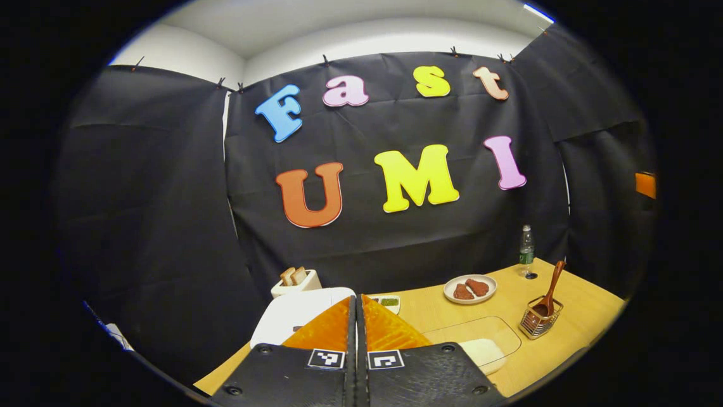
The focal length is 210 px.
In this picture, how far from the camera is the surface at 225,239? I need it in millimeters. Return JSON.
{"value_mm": 803}

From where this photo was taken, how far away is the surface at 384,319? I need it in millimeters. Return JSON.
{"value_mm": 102}

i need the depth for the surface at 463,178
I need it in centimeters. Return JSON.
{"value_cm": 84.9}

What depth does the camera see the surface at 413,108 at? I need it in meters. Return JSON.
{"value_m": 0.880}

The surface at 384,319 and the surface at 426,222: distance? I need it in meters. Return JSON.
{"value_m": 0.809}

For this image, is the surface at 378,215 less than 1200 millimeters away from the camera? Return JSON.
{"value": true}

